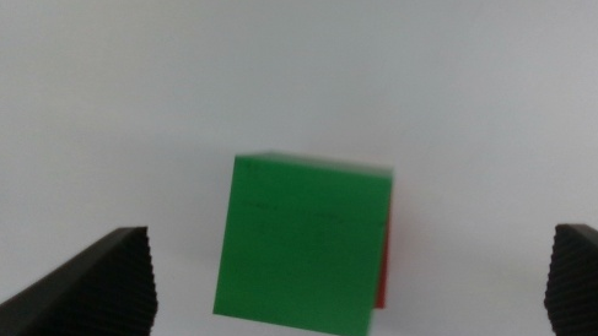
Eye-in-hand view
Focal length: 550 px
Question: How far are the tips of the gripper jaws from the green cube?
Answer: 46 millimetres

